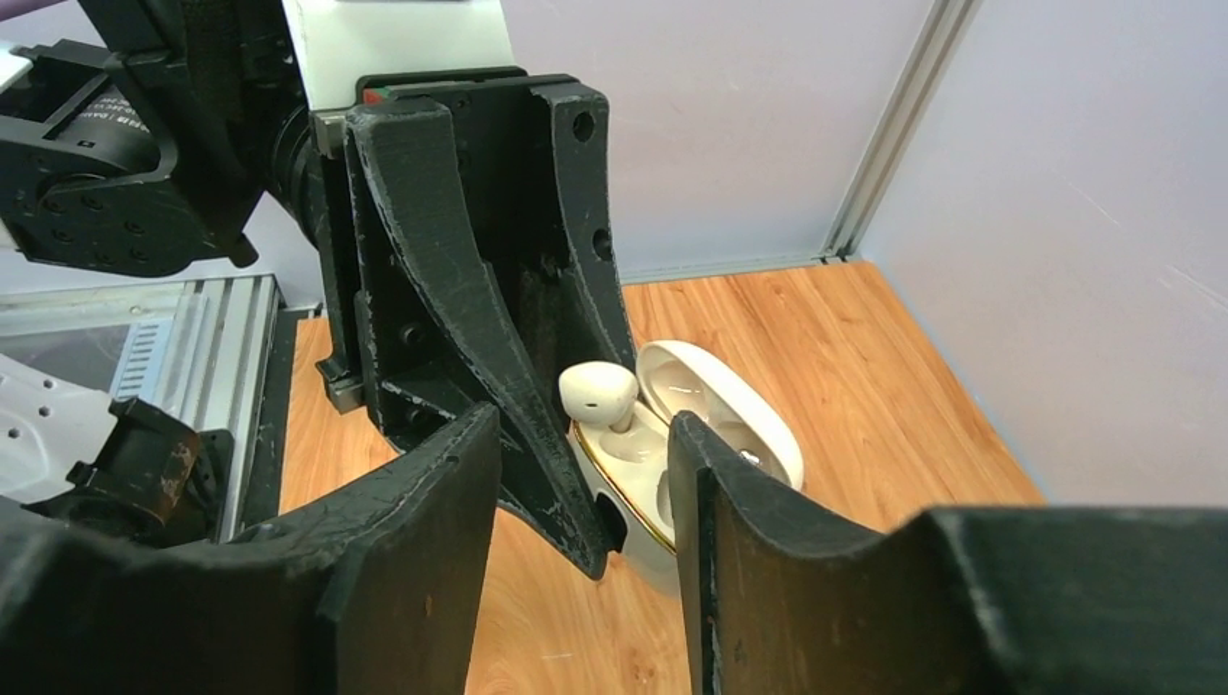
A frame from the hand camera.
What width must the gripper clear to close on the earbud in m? 0.018 m
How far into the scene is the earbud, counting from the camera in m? I'd say 0.145 m.
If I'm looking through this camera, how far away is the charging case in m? Maybe 0.151 m.
